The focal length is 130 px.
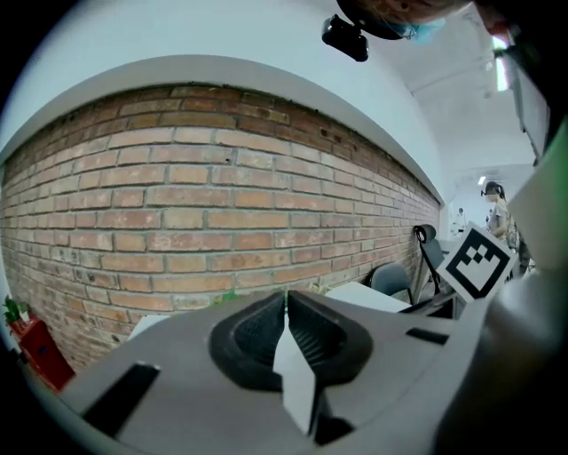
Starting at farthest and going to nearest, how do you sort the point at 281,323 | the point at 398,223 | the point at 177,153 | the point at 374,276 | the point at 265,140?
the point at 398,223, the point at 374,276, the point at 265,140, the point at 177,153, the point at 281,323

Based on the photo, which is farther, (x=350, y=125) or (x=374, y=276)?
(x=374, y=276)

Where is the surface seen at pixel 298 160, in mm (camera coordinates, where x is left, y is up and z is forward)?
(-46, 218, 412)

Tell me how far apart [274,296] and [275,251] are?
30.0 cm

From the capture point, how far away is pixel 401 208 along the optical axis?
2.448ft

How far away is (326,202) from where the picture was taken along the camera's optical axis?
1.519 feet

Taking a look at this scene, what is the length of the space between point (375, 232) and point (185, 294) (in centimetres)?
81.3

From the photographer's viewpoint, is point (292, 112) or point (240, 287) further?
point (292, 112)

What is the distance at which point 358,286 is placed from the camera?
1.634 feet

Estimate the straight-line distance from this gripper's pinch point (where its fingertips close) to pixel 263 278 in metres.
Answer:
0.298

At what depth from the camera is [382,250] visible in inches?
25.36

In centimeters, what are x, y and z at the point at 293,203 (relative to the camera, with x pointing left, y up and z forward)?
(-2.7, 7.1, 41.0)

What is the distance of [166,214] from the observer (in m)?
0.273

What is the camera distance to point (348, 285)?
20.19 inches

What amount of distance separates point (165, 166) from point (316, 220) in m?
0.476

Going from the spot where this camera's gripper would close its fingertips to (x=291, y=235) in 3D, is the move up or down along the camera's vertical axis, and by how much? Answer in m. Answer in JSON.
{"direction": "up", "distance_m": 0.027}

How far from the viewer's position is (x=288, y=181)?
40.2cm

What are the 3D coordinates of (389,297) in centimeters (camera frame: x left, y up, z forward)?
(-38.4, -26.0, 38.4)

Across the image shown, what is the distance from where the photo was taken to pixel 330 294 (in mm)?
454

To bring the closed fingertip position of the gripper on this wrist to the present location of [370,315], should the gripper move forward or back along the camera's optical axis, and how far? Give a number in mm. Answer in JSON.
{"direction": "back", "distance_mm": 49}

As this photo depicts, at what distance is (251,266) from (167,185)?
1.032 feet

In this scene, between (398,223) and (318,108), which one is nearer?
(318,108)

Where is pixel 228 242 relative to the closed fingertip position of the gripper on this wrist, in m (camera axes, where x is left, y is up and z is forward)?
(0.157, 0.012, 0.230)

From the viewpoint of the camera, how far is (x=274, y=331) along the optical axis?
87 mm

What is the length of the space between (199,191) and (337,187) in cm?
46.4

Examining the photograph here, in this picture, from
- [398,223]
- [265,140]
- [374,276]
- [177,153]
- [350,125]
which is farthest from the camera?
[398,223]

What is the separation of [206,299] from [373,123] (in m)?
0.843
